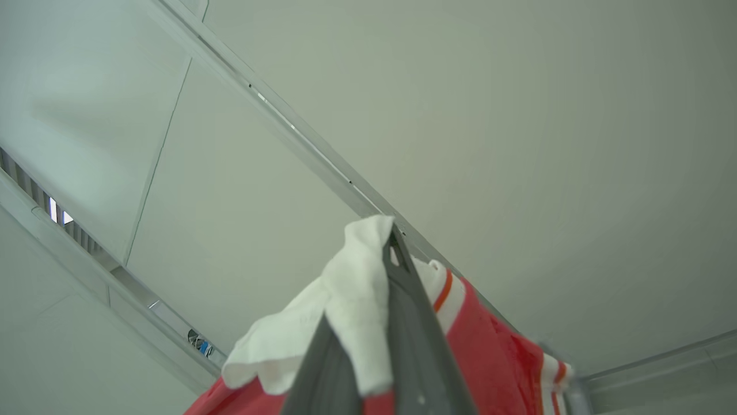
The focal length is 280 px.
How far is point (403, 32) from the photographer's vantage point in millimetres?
472

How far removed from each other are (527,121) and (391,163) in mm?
246

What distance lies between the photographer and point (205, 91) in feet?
2.079

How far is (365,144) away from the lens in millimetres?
573

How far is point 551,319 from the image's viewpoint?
0.581 metres

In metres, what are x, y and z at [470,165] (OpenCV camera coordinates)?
(0.186, -0.078, 0.521)

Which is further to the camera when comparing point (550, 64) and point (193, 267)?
point (193, 267)

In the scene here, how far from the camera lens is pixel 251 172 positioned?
687mm

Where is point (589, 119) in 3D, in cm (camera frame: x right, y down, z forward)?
(34.1, -13.8, 42.9)

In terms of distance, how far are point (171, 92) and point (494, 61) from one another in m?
0.696

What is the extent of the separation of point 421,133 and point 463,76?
11.5 centimetres

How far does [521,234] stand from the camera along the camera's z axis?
1.756 ft

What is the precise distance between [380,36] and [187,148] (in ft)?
1.829

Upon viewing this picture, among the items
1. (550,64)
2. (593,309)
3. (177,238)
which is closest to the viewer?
(550,64)

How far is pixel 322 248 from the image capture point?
0.717 m

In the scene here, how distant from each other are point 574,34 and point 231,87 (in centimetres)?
63.0

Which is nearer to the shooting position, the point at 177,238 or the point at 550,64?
the point at 550,64

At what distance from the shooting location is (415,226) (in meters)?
0.609

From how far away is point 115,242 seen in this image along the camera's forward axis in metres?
1.001

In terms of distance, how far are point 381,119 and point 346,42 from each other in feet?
0.487

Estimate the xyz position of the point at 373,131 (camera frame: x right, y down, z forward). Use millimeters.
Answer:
(10, -149, 558)

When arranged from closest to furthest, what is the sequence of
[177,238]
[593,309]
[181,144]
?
[593,309] → [181,144] → [177,238]
